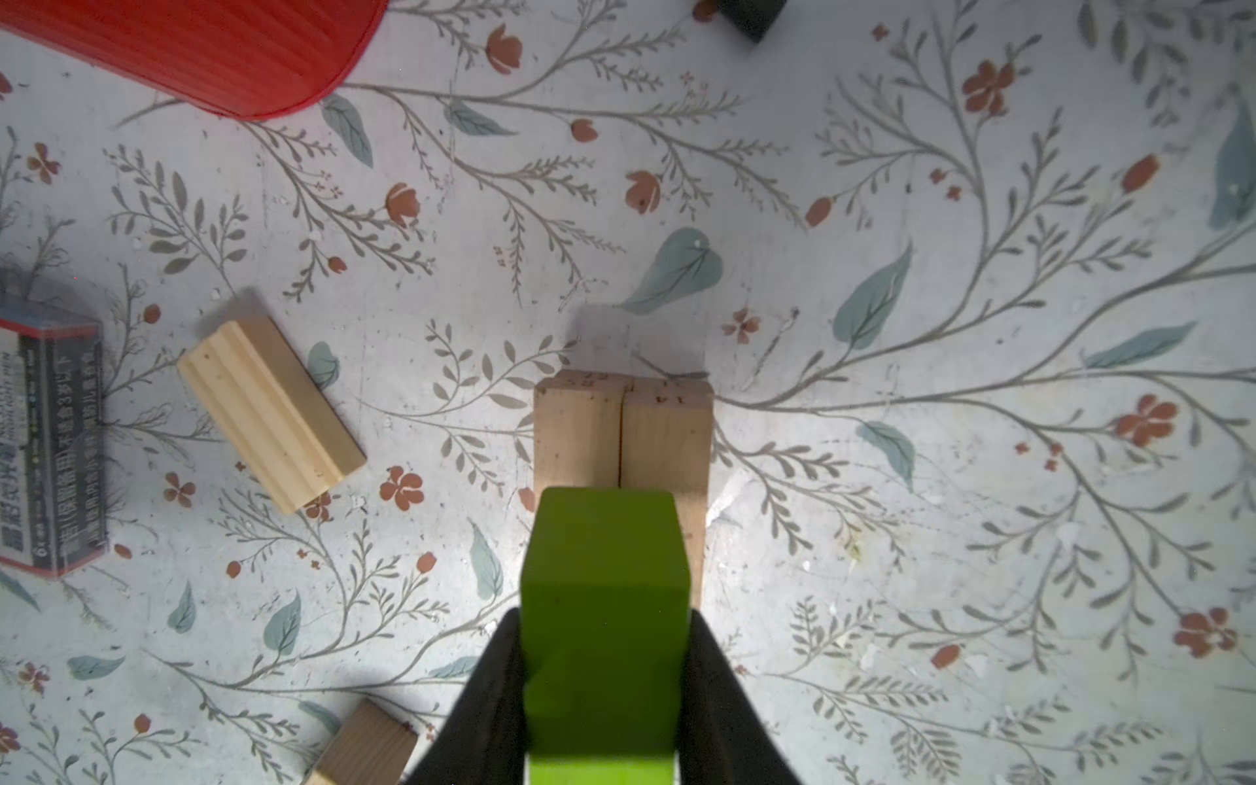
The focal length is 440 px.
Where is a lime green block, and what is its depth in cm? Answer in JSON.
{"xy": [604, 584], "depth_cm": 7.4}
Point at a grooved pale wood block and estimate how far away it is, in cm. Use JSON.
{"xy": [246, 374], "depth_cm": 14.5}
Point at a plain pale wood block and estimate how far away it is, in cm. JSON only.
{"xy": [368, 750], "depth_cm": 17.3}
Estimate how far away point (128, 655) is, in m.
0.195
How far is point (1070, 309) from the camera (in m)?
0.130
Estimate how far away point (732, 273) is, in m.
0.137
